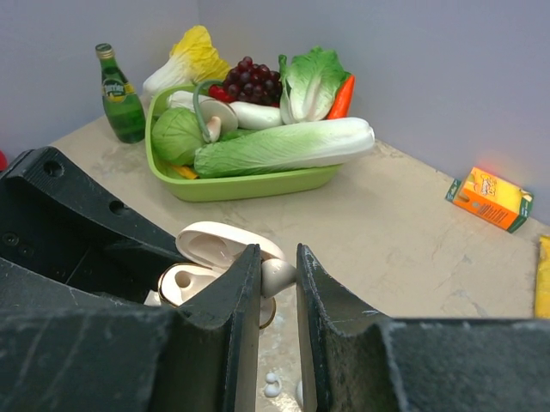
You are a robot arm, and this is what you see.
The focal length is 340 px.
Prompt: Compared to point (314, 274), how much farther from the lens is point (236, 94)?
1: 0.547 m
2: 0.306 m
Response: 1

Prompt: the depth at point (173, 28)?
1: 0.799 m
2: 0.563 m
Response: 1

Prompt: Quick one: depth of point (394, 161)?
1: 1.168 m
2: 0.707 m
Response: 2

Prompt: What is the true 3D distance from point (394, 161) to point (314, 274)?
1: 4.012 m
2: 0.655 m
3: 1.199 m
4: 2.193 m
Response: 2

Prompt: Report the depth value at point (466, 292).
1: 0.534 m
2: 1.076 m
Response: 1

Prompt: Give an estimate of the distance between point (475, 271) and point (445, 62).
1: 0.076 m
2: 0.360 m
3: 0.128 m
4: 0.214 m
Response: 2

